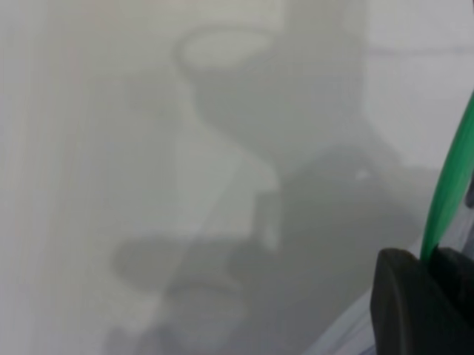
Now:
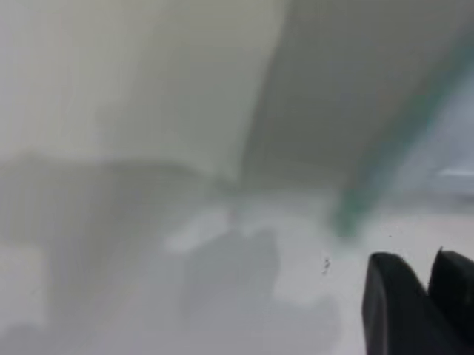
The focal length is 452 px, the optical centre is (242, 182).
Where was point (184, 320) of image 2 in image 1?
out of view
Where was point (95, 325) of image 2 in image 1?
out of view
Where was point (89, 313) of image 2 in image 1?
out of view
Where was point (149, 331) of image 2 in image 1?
out of view
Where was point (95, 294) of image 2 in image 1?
out of view
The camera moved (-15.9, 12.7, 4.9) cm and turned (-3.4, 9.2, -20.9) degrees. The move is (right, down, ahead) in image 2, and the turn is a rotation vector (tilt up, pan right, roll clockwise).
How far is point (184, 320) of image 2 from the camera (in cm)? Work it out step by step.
Match in image 1: out of view, so can't triangulate
Estimated depth: about 19.8 cm
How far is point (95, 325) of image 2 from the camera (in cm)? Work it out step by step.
Match in image 1: out of view, so can't triangulate
Estimated depth: about 18.6 cm
